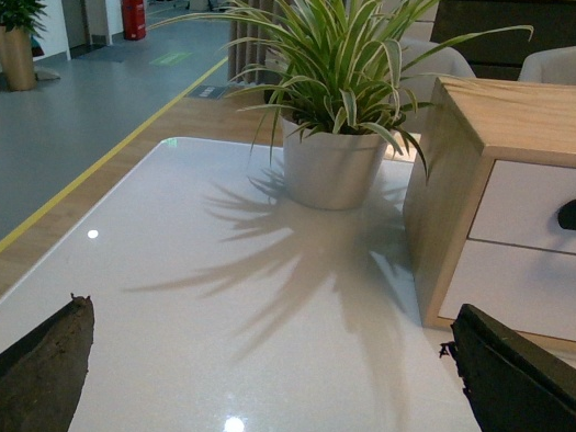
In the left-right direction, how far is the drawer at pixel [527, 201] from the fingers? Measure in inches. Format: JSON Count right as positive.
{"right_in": 9.7}

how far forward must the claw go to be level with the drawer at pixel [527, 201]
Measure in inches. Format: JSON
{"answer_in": 10.0}

